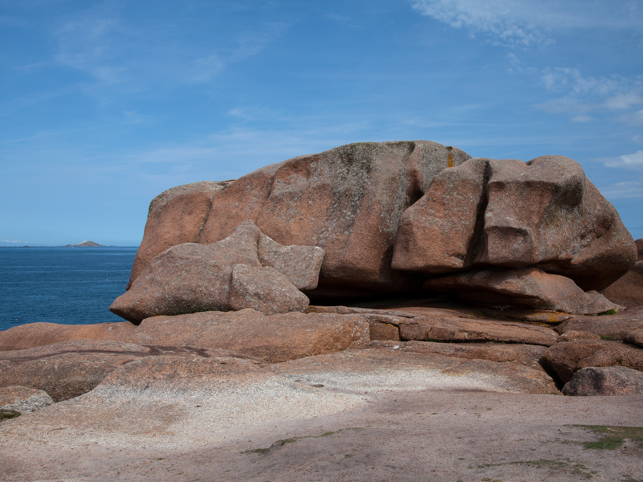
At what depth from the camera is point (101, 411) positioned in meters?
5.89

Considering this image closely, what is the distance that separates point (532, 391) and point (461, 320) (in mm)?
4117

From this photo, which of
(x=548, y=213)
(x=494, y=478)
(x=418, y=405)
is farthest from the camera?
(x=548, y=213)

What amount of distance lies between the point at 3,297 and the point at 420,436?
153ft

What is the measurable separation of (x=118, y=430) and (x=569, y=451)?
4377 mm

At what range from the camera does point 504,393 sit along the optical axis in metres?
6.46

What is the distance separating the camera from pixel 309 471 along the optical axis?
132 inches

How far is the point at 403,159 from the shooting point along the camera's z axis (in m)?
14.0

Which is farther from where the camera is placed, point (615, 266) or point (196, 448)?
point (615, 266)

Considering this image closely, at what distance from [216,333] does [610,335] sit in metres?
7.51

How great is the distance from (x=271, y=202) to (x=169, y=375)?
8.80m

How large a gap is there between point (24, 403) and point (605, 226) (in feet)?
44.3

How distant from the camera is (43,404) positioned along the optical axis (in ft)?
19.9

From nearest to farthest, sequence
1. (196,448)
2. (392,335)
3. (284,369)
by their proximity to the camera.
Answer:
(196,448)
(284,369)
(392,335)

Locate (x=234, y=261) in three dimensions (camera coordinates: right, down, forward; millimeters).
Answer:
(-2199, 526, 12475)

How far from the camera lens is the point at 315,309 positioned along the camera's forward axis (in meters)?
12.0

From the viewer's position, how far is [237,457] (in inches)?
166

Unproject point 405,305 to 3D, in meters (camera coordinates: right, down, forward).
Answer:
(2.33, 1.80, 13.59)

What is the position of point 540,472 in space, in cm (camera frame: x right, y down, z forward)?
(134, 142, 299)

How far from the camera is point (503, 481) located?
9.49ft

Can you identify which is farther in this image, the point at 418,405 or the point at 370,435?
the point at 418,405

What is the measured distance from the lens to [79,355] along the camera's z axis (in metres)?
7.61

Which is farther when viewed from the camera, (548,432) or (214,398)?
(214,398)
